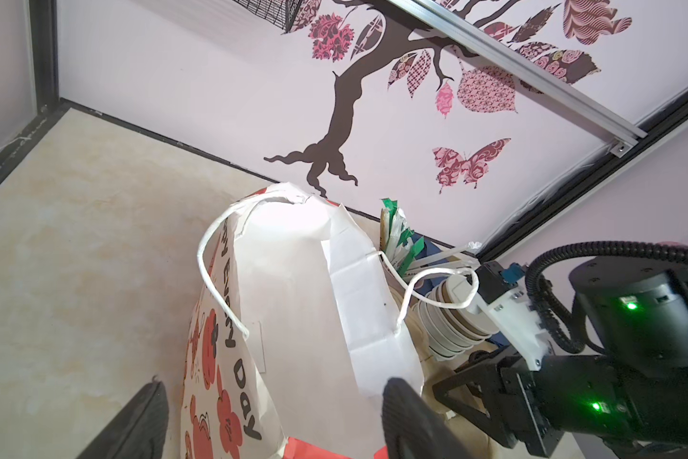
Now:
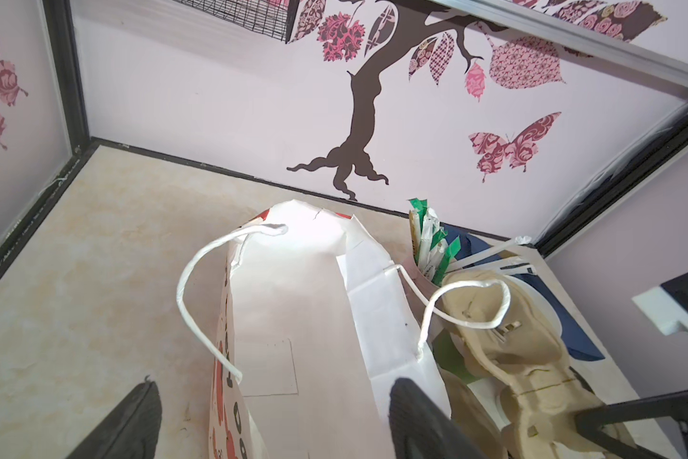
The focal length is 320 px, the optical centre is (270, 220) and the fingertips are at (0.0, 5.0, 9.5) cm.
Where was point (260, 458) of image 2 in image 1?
[265, 408]
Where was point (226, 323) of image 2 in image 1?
[226, 288]
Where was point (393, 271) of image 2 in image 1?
[375, 256]
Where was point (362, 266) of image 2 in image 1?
[346, 250]
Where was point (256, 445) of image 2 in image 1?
[261, 397]
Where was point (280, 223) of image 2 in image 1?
[285, 198]
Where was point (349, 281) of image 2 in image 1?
[333, 264]
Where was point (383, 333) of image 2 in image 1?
[363, 312]
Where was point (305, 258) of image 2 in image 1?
[288, 241]
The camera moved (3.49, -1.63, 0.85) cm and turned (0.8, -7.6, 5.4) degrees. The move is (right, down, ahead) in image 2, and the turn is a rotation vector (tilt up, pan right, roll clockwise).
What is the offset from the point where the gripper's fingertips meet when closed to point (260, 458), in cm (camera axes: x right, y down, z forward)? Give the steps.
In image 1: (265, 408)
Lens distortion: small
With the camera's turn undone = (265, 408) rotated by (-0.8, 7.6, -5.4) degrees = (326, 414)
Parallax in x = 326 - 260 = 66 px
Pixels from centre = 326 - 270 = 56 px
Depth = (focal length * move right - pixels from centre * move ahead) / parallax = (320 * 3.49 - 56 * 0.85) / 66 = (1116.8 - 47.6) / 66 = 1069.2 / 66 = 16.2 cm
Right of the camera: about -0.5 cm
Down from the camera: about 11.3 cm
From the fingertips = (right, down, depth) - fingertips = (-0.5, 11.3, 16.2) - (0.0, 5.0, 9.5) = (-0.5, 6.3, 6.7) cm
Is that point where the fingertips would close? no
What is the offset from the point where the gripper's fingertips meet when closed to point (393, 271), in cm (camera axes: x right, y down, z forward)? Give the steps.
In image 1: (375, 256)
Lens distortion: small
With the camera's turn undone = (375, 256) rotated by (-0.8, 7.6, -5.4) degrees = (428, 250)
Parallax in x = 428 - 393 = 35 px
Pixels from centre = 428 - 270 = 158 px
Depth = (focal length * move right - pixels from centre * move ahead) / parallax = (320 * 3.49 - 158 * 0.85) / 35 = (1116.8 - 134.3) / 35 = 982.5 / 35 = 28.1 cm
Right of the camera: about 10.9 cm
Down from the camera: about 4.2 cm
From the fingertips = (right, down, depth) - fingertips = (10.9, 4.2, 28.1) - (0.0, 5.0, 9.5) = (10.9, -0.8, 18.6) cm
Is that point where the fingertips would close? no
